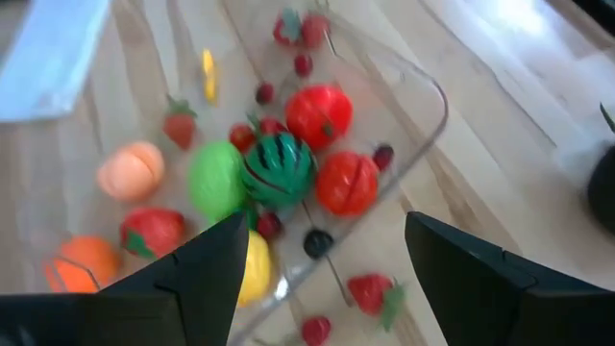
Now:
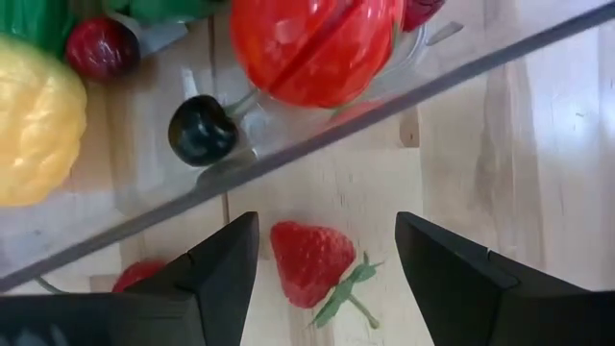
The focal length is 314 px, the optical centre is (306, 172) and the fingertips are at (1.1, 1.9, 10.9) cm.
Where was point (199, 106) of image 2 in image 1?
[314, 233]
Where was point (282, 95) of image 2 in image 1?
[346, 213]
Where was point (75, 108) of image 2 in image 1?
[267, 251]
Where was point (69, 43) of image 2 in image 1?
[257, 227]
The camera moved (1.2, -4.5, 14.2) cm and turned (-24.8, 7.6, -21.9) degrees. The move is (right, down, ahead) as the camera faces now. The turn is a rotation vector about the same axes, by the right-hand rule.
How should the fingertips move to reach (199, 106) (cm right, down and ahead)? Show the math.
Same point in image 1: (314, 233)
Lens distortion: small
Corrected for the turn = (314, 233) rotated by (24.8, -7.6, 21.9) degrees = (275, 88)
Disparity in x = 275 - 199 = 76 px
Pixels from centre = 275 - 306 = -31 px
Depth = (focal length * move right - pixels from centre * move ahead) / disparity = (314 * 1.2 - (-31) * 14.2) / 76 = (376.8 - (-440.2)) / 76 = 817 / 76 = 10.8 cm
Right of the camera = (x - centre x) * depth / focal length = (199 - 306) * 10.8 / 314 = -3.7 cm
Down from the camera = (y - centre y) * depth / focal length = (106 - 172) * 10.8 / 314 = -2.3 cm
Offset = (right, down, depth) - fingertips = (-3.7, -2.3, 10.8) - (1.1, 1.9, 10.9) = (-4.8, -4.2, -0.1) cm
If I closed now, would that point be between the fingertips? no
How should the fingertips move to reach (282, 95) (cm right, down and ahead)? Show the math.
Same point in image 1: (346, 213)
Lens distortion: small
Corrected for the turn = (346, 213) rotated by (24.8, -7.6, 21.9) degrees = (313, 82)
Disparity in x = 313 - 282 = 31 px
Pixels from centre = 313 - 306 = 7 px
Depth = (focal length * move right - pixels from centre * move ahead) / disparity = (314 * 1.2 - 7 * 14.2) / 31 = (376.8 - 99.4) / 31 = 277.4 / 31 = 8.9 cm
Right of the camera = (x - centre x) * depth / focal length = (282 - 306) * 8.9 / 314 = -0.7 cm
Down from the camera = (y - centre y) * depth / focal length = (95 - 172) * 8.9 / 314 = -2.2 cm
Offset = (right, down, depth) - fingertips = (-0.7, -2.2, 8.9) - (1.1, 1.9, 10.9) = (-1.8, -4.1, -2.0) cm
If I closed now, would that point be between the fingertips? no
